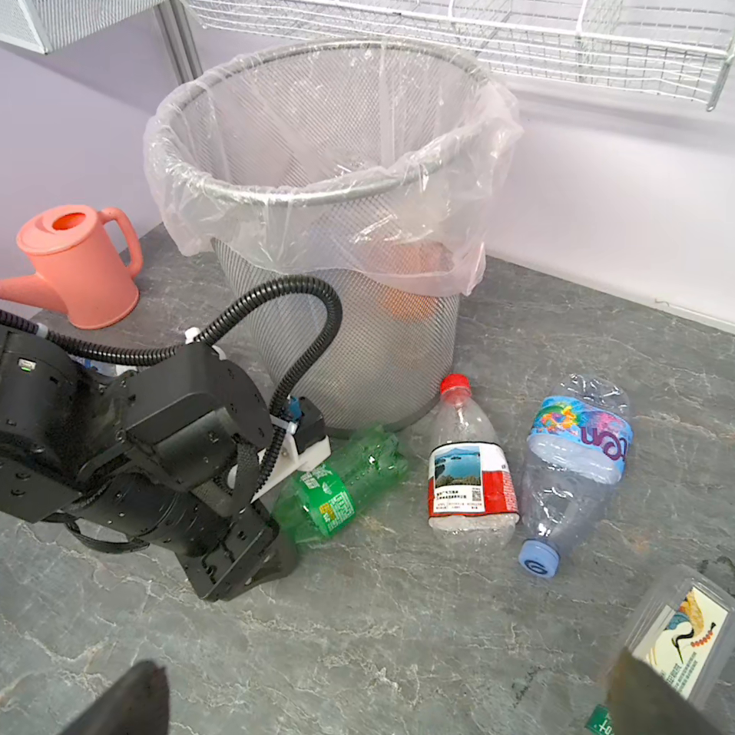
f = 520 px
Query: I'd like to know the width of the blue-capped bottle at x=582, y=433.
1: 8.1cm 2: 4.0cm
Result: 1
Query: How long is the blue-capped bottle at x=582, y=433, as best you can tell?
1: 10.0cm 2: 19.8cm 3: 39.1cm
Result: 2
